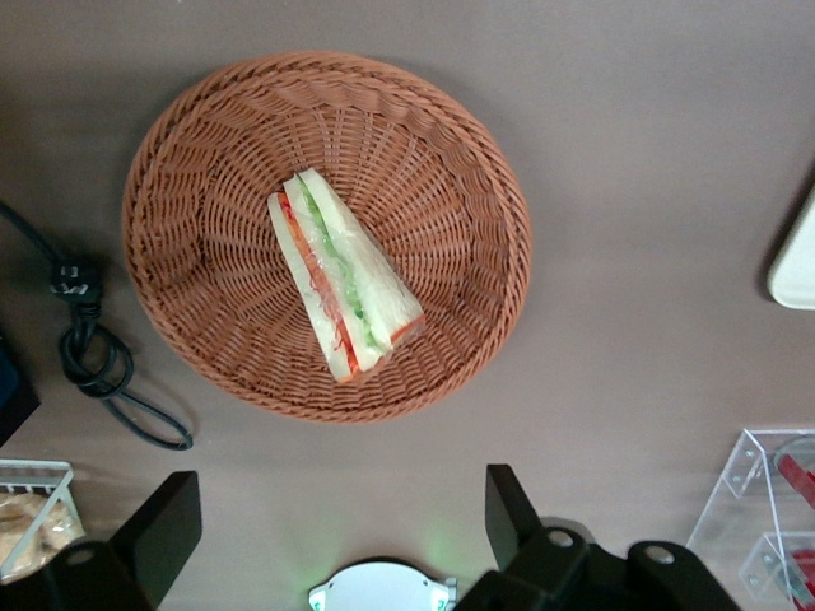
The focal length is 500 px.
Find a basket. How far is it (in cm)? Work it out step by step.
Position in the image: (191, 164)
Endpoints: (124, 237), (530, 237)
Apparent size = 530 - 124 = 406 px
Physical size ≈ 28.5 cm
Depth = focal length × physical size / apparent size = 500 × 28.5 / 406 = 35.1 cm
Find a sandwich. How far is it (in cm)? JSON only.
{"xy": [343, 274], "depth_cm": 32.1}
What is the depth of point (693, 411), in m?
0.517
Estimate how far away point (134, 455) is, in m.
0.533
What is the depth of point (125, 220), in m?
0.337
